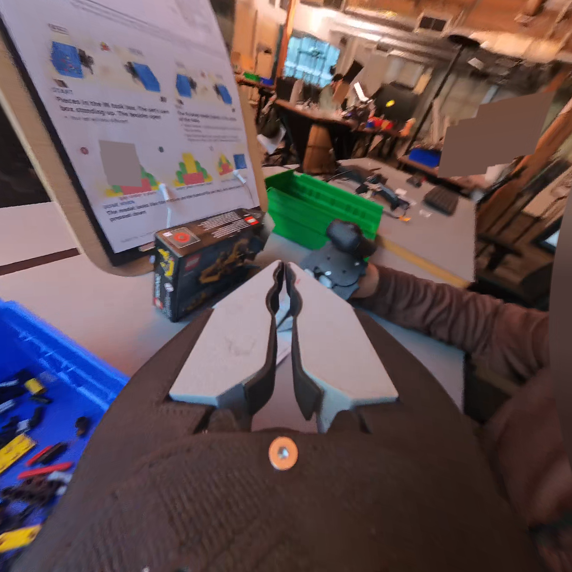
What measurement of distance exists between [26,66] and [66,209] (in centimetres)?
11.4

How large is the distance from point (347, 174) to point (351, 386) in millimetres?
1158

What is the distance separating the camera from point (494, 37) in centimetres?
431.0

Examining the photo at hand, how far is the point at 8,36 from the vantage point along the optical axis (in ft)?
0.634

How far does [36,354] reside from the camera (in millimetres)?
201

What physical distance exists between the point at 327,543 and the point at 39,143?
33.6 cm

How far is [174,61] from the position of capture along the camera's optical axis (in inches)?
12.21

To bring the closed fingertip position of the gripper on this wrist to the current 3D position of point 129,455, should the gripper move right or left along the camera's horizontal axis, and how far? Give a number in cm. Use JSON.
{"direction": "left", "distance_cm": 3.4}

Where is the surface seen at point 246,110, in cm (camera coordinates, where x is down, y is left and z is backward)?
(-31.1, 7.1, -42.6)

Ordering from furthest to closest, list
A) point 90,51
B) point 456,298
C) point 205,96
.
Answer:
point 456,298 > point 205,96 > point 90,51

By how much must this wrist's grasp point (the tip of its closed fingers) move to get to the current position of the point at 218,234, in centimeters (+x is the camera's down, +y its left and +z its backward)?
(-4.7, 8.1, -13.8)

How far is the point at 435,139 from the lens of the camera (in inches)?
103.47

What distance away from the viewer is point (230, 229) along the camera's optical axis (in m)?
0.305

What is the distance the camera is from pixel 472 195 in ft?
8.173

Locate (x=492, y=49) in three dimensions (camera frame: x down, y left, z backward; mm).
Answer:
(-4322, -3771, -4393)

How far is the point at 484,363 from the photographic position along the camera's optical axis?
42.3 cm

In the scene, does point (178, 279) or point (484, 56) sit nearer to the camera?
point (178, 279)

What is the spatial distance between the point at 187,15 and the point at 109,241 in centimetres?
33.4

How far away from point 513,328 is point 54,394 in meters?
0.608

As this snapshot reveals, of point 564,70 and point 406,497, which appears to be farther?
point 564,70

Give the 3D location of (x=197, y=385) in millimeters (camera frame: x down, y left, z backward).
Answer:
(28, 25, -67)

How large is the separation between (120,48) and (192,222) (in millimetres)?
195

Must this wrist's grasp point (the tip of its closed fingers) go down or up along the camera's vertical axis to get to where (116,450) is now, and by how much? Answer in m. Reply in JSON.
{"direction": "down", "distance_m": 0.052}

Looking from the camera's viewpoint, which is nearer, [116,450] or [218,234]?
[116,450]

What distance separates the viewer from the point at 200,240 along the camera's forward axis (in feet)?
0.894

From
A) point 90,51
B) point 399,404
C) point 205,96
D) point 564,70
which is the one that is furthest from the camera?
point 564,70

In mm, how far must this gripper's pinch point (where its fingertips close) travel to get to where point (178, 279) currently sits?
166
